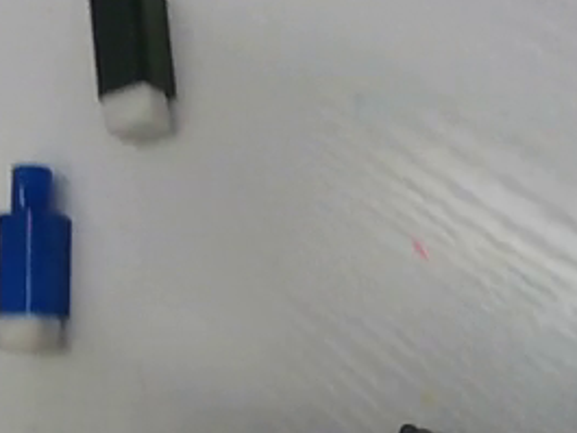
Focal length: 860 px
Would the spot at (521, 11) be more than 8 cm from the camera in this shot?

Yes

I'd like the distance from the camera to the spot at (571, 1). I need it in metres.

0.152 m

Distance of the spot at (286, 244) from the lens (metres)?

0.165 m

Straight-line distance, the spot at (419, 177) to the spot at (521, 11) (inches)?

1.3 in

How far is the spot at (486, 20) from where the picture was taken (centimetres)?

15.7 cm

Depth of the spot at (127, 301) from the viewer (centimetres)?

17.8 cm

